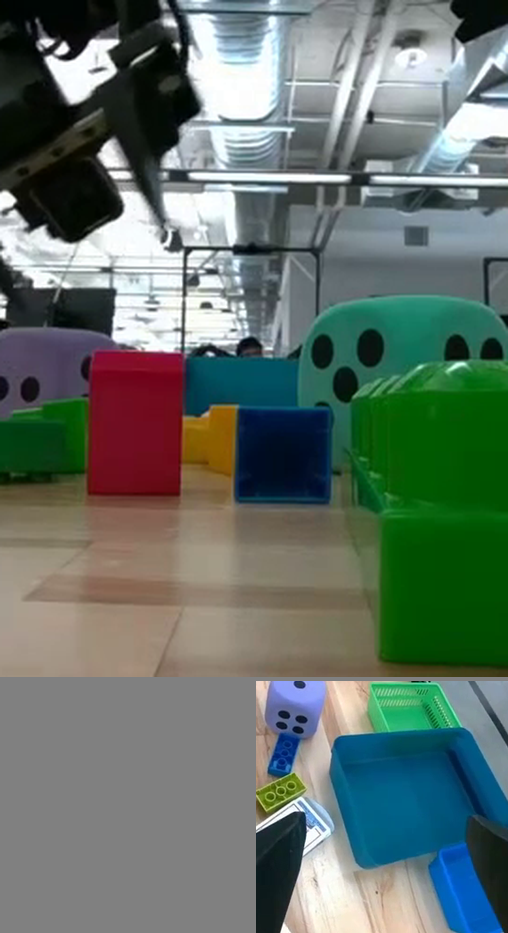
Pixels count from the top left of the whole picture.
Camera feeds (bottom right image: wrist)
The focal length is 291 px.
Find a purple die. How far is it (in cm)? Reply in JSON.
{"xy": [294, 696], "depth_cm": 40.0}
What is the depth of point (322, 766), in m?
0.457
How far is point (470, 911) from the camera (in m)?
0.410
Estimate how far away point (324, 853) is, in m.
0.391
